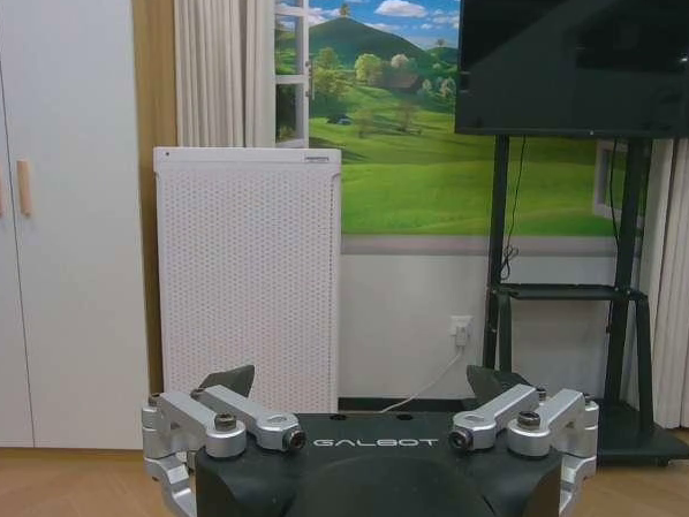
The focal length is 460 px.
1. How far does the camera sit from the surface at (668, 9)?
It's 1.518 m away.
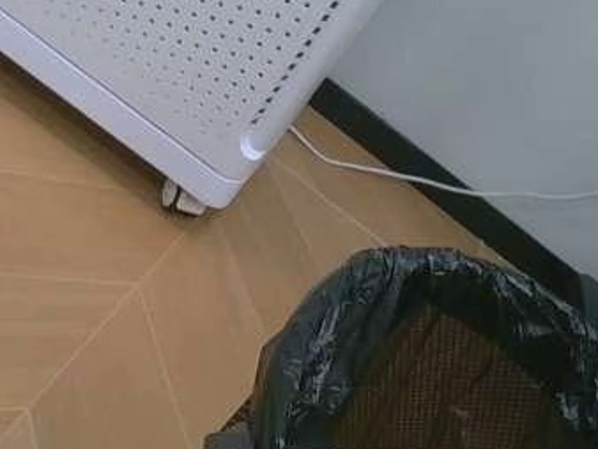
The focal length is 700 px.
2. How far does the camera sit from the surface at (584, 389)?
It's 0.286 m away.
